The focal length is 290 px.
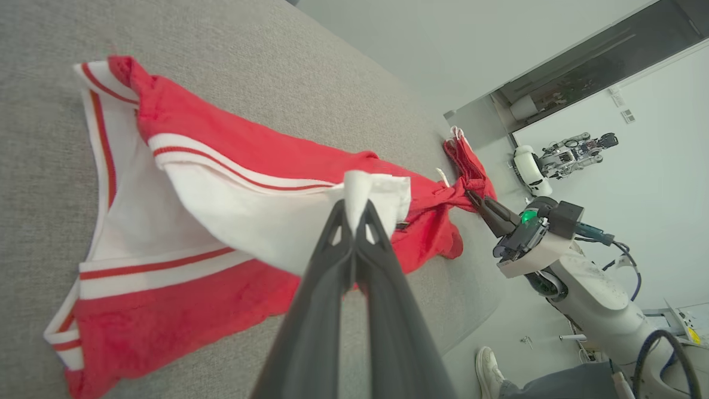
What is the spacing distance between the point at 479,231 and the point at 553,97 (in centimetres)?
432.4

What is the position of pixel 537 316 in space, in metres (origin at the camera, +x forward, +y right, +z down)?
(1.998, 1.238, 0.793)

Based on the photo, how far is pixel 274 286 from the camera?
0.199 meters

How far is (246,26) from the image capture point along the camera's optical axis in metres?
0.276

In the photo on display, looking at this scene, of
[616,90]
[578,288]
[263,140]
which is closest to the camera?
[263,140]

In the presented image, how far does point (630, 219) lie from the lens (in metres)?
2.989

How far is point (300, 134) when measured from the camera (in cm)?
27.5

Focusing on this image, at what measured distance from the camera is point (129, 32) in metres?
0.183

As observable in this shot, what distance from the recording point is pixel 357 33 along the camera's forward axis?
2.736ft

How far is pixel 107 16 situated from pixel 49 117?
0.087 meters

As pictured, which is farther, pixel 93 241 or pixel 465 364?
pixel 465 364

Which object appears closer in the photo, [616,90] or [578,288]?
[578,288]

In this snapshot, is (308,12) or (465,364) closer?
(308,12)

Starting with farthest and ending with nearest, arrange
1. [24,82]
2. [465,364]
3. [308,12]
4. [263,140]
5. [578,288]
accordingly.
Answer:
[465,364], [308,12], [578,288], [263,140], [24,82]

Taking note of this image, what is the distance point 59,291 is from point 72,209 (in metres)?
0.040

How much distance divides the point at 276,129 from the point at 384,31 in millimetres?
756

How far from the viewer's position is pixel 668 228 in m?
2.805

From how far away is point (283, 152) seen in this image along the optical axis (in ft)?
0.801

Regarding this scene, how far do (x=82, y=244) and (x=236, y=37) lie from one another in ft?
0.697

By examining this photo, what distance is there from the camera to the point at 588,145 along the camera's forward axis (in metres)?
3.171

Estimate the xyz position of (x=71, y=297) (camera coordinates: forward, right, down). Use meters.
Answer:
(0.126, -0.131, 0.046)

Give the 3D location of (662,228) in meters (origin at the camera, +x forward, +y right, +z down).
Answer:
(2.835, 3.036, 0.285)

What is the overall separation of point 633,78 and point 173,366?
4559mm
